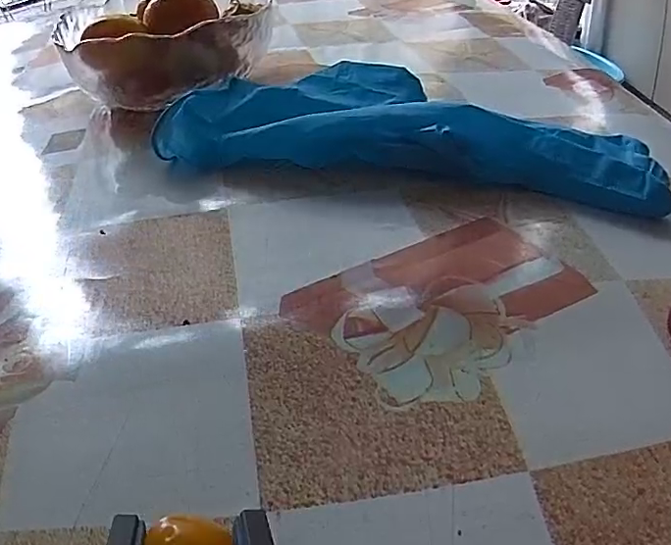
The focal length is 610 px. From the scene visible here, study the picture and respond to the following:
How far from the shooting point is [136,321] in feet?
0.578

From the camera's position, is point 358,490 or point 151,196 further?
point 151,196

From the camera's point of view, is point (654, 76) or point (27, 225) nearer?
point (27, 225)

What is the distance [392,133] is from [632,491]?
0.508 ft

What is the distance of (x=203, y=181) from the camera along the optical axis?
0.792ft

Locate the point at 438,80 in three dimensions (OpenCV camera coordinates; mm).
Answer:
(62, -110, 333)

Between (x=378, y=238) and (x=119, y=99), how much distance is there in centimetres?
16.9

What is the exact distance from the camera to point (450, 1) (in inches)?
18.68

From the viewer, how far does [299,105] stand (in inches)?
10.41

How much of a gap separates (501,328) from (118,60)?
8.52 inches

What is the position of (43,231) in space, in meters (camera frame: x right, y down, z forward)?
(-0.113, -0.019, 0.218)

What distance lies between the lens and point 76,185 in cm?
24.6

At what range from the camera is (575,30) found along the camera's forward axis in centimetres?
164.9

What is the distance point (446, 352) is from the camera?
0.168 metres

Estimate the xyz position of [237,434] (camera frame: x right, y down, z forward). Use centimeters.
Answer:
(-2.4, 4.0, 14.5)

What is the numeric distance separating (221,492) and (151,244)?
106 millimetres

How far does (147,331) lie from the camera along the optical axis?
17.3cm

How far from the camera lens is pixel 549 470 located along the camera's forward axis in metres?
0.139

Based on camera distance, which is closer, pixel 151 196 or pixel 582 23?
pixel 151 196

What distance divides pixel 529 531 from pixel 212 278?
0.122 metres

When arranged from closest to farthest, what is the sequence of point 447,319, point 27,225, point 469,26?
point 447,319 → point 27,225 → point 469,26

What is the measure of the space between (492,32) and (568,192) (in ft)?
0.744

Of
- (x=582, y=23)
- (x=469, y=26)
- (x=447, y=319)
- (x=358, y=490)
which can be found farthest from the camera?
(x=582, y=23)
